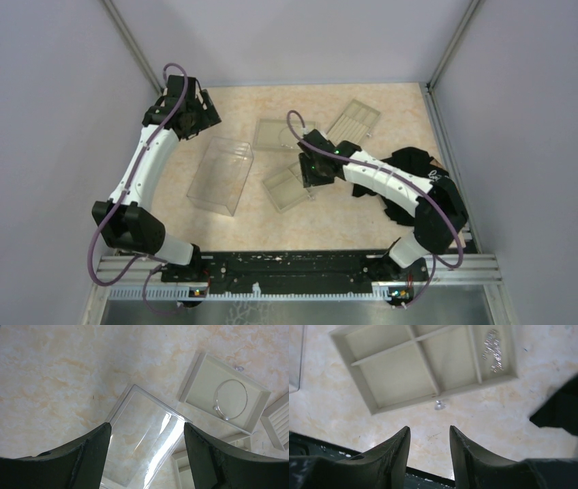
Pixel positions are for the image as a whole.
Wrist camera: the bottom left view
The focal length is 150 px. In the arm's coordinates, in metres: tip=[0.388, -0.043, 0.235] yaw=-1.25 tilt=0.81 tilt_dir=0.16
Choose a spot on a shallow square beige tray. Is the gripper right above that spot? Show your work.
Shallow square beige tray: pixel (190, 381)
Where the gripper would land: (131, 408)
Gap right in the image: about 0.146 m
Gap up in the image: about 0.069 m
Image right, in the arm's axes = (cos(yaw), sin(yaw)) = (cos(-1.25), sin(-1.25)) = (0.315, -0.949)
Image up, in the arm's axes = (-sin(yaw), cos(yaw)) = (0.949, 0.315)
Move = gap right * image right + gap up * image up = 0.146 * (0.315, -0.949) + 0.069 * (0.949, 0.315) = (0.111, -0.117) m
Goal = tip + move = (0.388, -0.043) + (0.111, -0.117) = (0.499, -0.160) m
Length of the move = sqrt(0.111^2 + (-0.117)^2) = 0.161 m
Lined up (within 0.02 m)? 0.161 >= 0.02, so no
